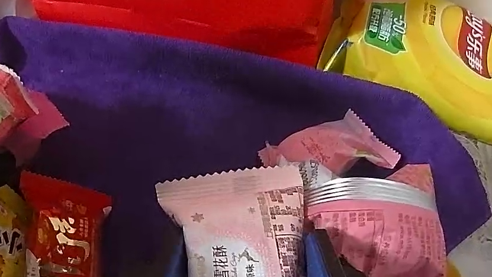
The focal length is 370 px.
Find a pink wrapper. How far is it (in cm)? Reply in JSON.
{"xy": [335, 145], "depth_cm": 18.1}
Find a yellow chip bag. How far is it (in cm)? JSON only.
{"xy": [395, 35], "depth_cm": 21.3}
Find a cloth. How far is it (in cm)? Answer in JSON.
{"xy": [151, 110], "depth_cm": 23.2}
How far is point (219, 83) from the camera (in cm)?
23.1
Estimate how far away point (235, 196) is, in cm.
12.2
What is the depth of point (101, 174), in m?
0.208
